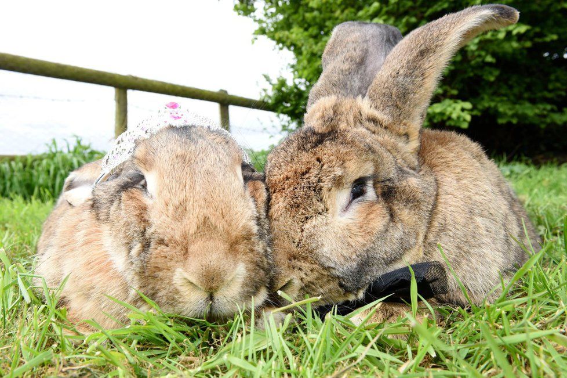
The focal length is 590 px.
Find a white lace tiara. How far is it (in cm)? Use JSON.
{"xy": [151, 129], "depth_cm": 57.5}
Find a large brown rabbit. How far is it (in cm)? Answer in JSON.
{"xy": [391, 172], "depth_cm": 53.4}
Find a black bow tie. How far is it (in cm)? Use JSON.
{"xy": [399, 287], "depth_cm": 49.9}
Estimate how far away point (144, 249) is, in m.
0.47
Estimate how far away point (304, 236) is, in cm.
48.9
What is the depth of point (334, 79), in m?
0.67
